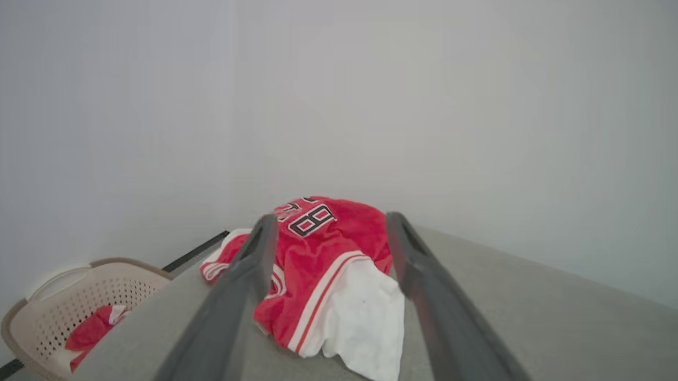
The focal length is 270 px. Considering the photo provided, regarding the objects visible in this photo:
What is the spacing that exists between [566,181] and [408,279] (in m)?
0.679

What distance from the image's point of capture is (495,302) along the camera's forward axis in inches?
13.65

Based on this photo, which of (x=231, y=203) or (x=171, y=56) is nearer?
(x=171, y=56)

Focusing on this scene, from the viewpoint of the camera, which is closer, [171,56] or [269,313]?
[269,313]

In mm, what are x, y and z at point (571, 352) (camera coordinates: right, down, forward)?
(255, 178, 290)

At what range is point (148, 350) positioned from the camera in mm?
248

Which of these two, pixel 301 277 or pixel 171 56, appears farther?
pixel 171 56

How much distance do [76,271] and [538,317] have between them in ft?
2.505

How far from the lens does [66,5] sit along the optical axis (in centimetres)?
37.1

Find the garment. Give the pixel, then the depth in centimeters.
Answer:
(324, 265), 31.3 centimeters

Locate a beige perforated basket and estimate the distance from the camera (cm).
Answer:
(65, 297), 46.7 cm

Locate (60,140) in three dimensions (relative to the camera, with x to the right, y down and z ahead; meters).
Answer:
(-0.473, -0.085, 0.420)

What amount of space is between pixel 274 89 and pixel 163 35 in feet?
0.850

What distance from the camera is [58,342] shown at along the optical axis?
0.465m

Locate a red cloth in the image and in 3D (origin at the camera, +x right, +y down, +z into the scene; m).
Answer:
(93, 331), at (-0.485, 0.280, 0.503)

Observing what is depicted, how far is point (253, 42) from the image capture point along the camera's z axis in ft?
2.135

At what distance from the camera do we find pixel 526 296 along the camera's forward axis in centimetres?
36.2

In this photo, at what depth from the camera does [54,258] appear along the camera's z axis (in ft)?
1.504

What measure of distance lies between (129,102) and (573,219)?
98.1cm

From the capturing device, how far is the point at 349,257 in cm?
32.7
